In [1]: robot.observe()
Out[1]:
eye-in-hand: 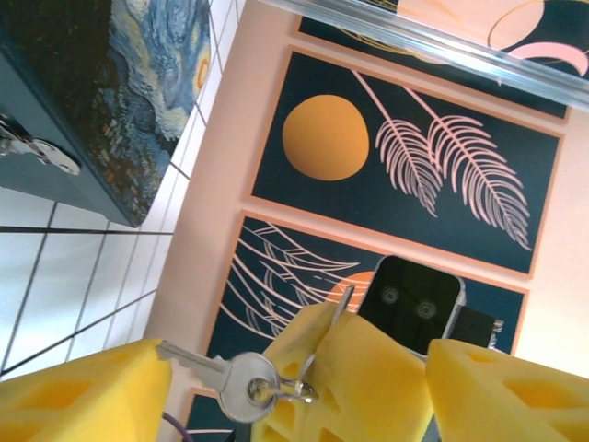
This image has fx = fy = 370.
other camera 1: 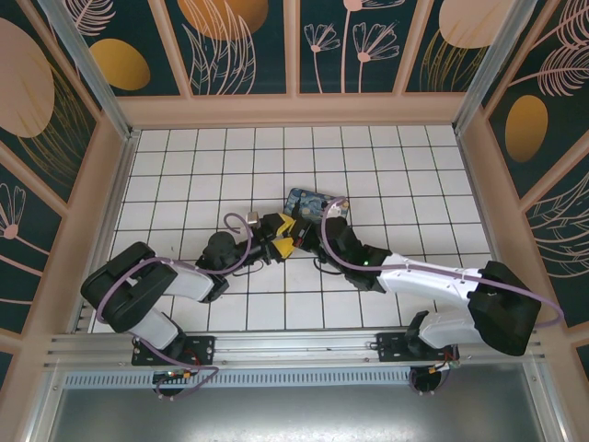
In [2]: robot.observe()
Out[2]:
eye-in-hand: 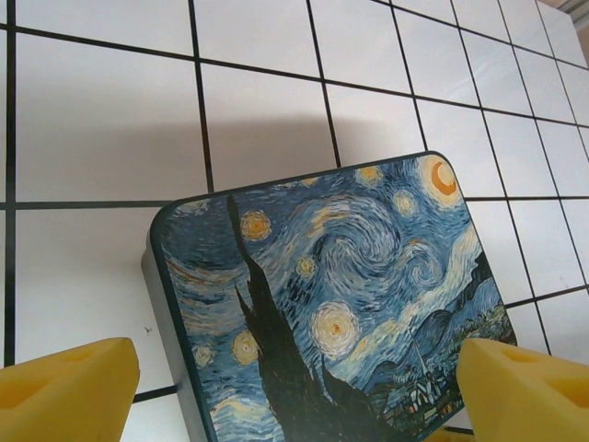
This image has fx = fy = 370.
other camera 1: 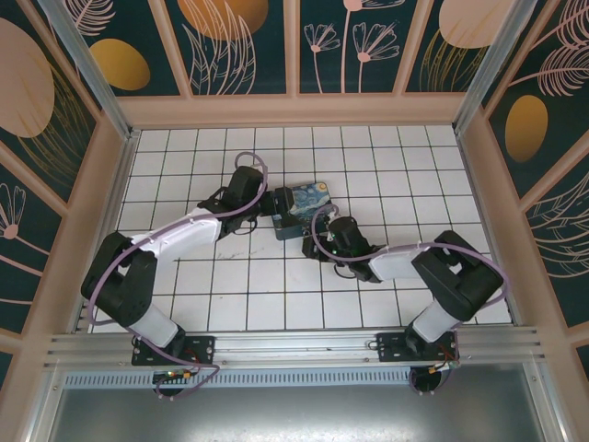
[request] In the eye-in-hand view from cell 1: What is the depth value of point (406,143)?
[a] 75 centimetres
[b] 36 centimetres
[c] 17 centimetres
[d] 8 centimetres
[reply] a
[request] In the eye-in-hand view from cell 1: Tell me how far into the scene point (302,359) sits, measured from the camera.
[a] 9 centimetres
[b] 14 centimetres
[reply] a
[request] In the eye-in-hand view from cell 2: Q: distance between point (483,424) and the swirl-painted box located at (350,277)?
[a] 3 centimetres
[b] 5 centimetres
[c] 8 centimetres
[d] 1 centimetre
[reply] c
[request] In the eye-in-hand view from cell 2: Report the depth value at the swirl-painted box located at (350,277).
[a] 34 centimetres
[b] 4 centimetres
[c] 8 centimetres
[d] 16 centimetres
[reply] d
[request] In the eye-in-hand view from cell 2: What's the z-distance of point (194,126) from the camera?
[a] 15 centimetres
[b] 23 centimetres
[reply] b
